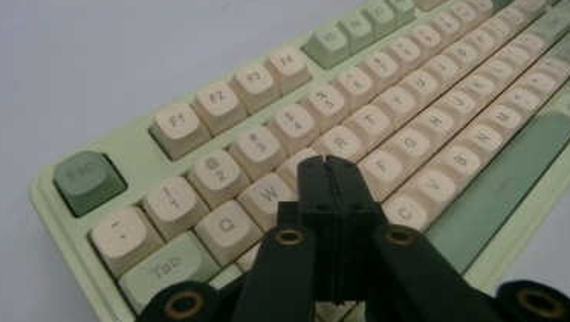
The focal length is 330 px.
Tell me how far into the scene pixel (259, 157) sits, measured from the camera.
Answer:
12.7 centimetres
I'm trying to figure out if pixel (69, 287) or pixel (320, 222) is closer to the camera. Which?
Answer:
pixel (320, 222)
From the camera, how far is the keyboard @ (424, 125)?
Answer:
14.6 centimetres
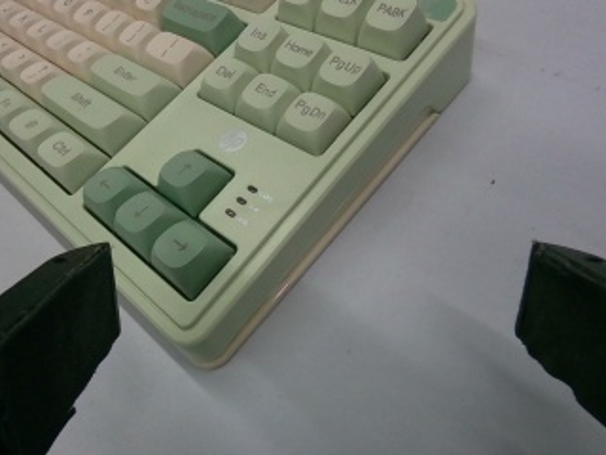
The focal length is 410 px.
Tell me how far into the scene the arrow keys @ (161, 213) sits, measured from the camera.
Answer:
11.8 centimetres
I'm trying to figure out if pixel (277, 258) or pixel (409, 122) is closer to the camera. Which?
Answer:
pixel (277, 258)
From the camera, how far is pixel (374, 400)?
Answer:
11.1 centimetres
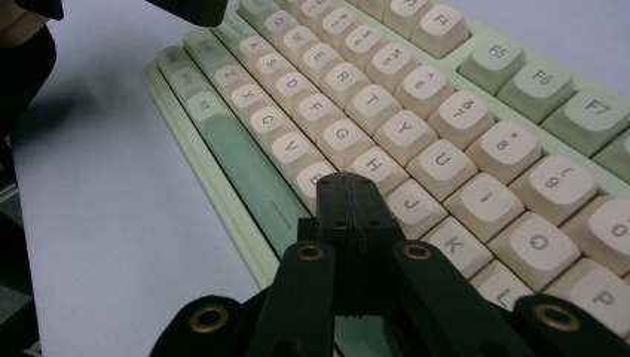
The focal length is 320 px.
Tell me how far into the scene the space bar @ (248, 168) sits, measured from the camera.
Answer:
13.1 centimetres
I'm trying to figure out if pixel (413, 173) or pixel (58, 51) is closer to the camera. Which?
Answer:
pixel (413, 173)
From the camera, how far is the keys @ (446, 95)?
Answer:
12.2 centimetres
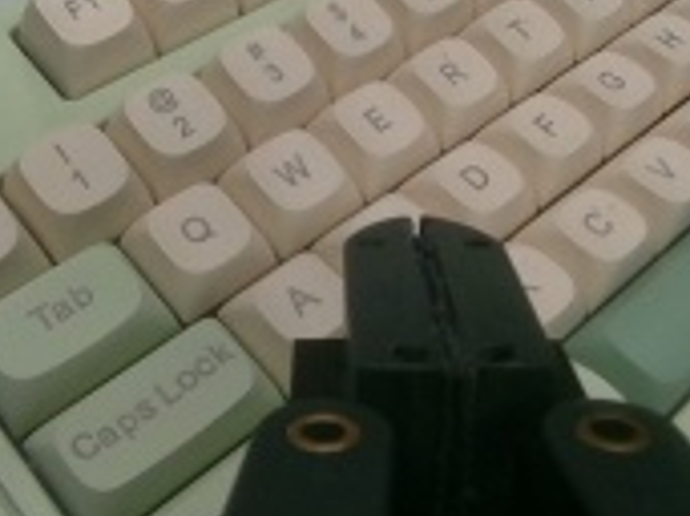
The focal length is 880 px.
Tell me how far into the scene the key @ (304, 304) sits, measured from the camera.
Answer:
12.9 centimetres
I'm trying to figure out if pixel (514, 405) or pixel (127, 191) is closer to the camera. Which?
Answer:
pixel (514, 405)
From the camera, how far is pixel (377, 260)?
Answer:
8.6 centimetres
